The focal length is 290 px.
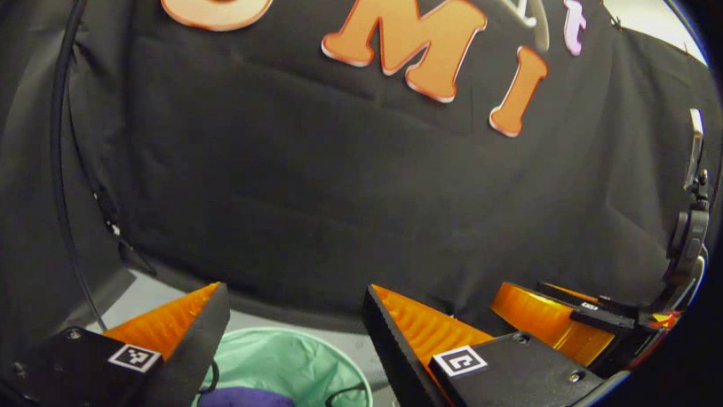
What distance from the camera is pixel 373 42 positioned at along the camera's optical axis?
526 millimetres

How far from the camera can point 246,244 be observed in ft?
2.641

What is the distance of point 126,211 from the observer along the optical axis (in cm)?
68.7

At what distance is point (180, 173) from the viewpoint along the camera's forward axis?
63.7 centimetres

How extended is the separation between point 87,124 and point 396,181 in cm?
88.9

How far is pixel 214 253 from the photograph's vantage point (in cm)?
81.4

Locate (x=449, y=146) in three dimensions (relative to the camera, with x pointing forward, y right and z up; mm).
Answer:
(711, 238, 162)

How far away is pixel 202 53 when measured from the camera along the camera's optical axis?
472 millimetres

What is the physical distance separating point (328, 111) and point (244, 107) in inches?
7.60

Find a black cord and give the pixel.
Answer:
[56,139]

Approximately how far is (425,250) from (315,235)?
364mm

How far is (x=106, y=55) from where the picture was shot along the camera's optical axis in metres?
0.400

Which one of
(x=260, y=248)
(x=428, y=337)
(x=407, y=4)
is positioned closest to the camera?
(x=428, y=337)

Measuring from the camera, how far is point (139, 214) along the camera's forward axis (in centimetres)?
69.8

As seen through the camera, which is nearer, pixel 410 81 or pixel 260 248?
pixel 410 81

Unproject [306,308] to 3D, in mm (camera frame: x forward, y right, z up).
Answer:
(1043, -194, -478)

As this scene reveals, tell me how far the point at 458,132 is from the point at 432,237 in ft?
1.233

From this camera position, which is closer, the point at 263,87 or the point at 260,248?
the point at 263,87

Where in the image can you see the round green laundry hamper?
[320, 370]
